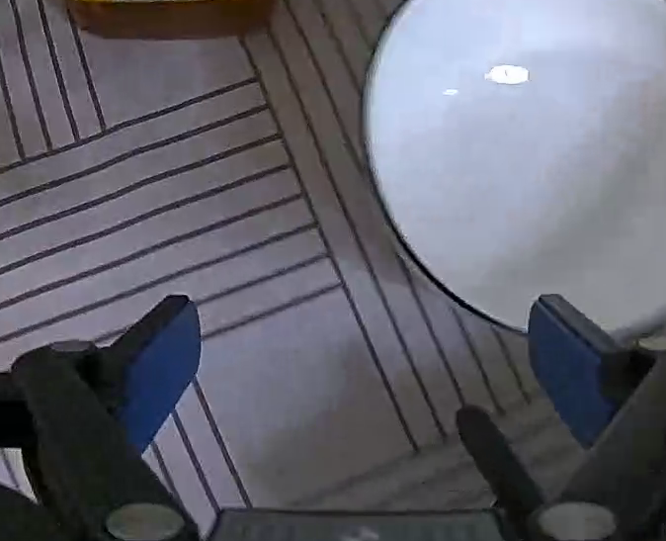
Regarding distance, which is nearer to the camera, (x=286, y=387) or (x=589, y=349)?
(x=589, y=349)

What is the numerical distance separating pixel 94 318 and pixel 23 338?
0.087 feet

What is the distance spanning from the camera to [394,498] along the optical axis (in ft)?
0.782

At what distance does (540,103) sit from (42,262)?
0.175 metres

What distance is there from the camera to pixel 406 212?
200mm

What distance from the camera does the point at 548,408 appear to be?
0.813 ft

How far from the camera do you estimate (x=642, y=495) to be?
0.071m

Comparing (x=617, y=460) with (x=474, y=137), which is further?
(x=474, y=137)

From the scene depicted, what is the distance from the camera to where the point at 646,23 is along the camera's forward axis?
21.7 cm

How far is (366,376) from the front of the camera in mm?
244

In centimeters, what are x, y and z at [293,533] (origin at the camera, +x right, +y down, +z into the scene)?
(-0.4, 2.5, 6.7)

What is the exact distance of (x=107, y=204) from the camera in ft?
0.800

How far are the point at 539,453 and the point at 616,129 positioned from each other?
11.4cm

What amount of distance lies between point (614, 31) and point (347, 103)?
0.316 feet

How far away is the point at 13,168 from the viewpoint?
0.242m

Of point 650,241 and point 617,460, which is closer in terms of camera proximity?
point 617,460

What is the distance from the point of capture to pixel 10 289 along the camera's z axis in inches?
9.32

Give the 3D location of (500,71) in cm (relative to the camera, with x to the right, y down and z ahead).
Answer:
(5.5, -6.4, 23.2)

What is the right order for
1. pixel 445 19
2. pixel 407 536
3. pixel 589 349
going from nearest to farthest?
pixel 407 536 → pixel 589 349 → pixel 445 19

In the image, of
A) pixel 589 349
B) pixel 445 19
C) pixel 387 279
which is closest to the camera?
pixel 589 349

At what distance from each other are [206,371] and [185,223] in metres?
0.050

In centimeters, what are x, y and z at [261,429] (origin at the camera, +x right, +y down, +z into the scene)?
(-2.3, 5.2, 23.8)

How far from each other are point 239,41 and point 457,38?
0.082 metres
